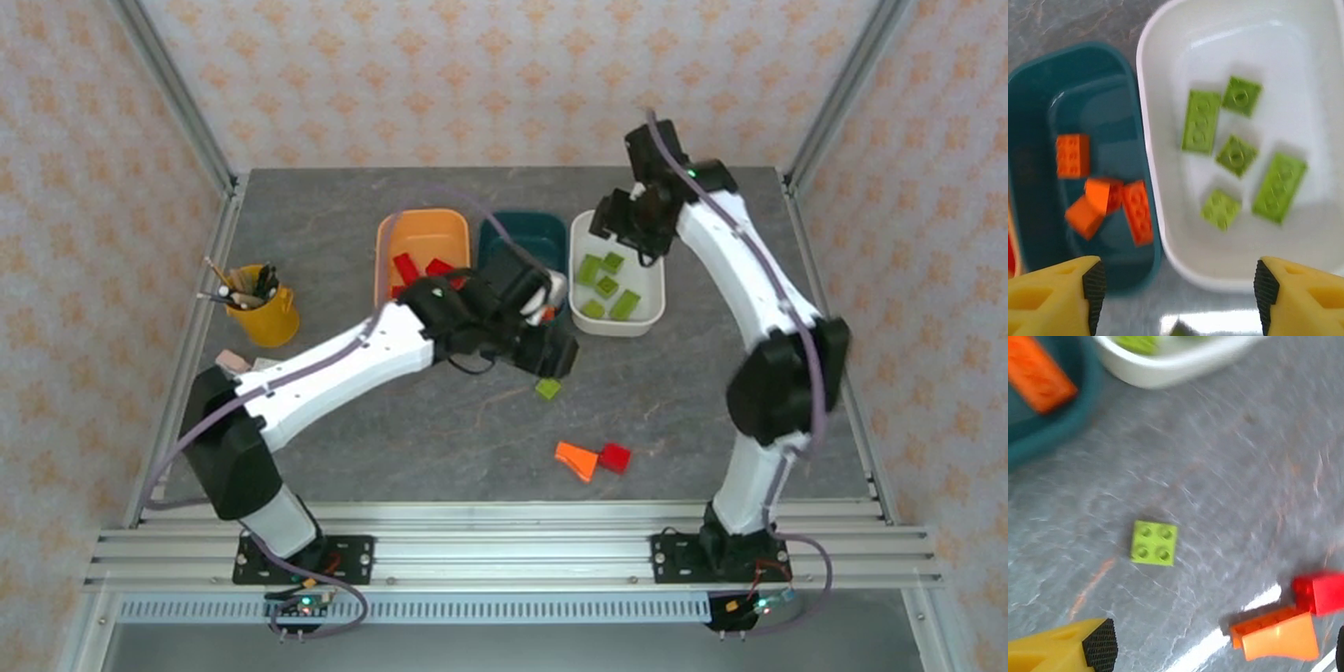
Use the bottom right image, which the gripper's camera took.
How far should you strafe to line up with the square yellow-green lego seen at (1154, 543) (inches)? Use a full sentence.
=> In the left-right direction, the square yellow-green lego seen at (1154, 543) is displaced from the claw by 2.2 inches to the left.
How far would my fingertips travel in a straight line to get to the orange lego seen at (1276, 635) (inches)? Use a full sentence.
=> Measured from the fingertips, the orange lego seen at (1276, 635) is 7.3 inches away.
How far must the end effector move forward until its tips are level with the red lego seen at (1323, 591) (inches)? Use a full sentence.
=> The axial distance from the jaws to the red lego seen at (1323, 591) is 6.0 inches.
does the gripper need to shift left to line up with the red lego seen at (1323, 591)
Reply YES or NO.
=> NO
